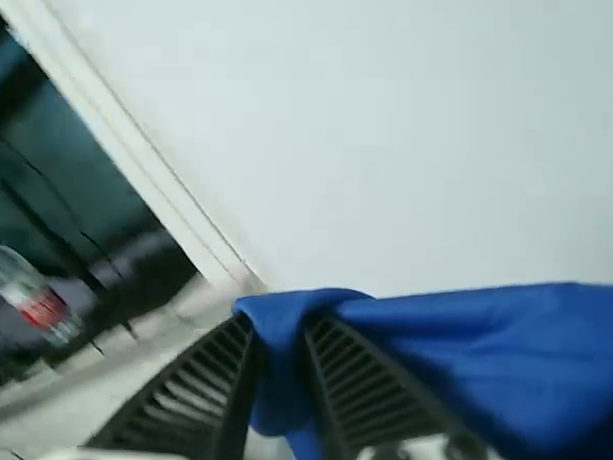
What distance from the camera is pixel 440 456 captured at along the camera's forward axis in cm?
7.4

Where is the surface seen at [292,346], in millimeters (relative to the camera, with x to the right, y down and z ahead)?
(-4, 30, 124)

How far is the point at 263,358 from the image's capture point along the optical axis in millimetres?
122

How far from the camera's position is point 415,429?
0.272 feet

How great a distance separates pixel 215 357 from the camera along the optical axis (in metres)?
0.105

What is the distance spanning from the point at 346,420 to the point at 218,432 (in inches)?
0.91

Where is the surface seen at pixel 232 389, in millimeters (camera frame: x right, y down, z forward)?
(-15, 32, 95)

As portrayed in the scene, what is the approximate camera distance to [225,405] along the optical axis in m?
0.091

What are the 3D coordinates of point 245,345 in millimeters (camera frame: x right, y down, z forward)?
(-15, 27, 113)

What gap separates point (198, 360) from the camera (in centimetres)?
10.2

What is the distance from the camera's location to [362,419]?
0.087 meters

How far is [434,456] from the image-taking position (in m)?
0.074

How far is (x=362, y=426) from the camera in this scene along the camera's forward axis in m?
0.085
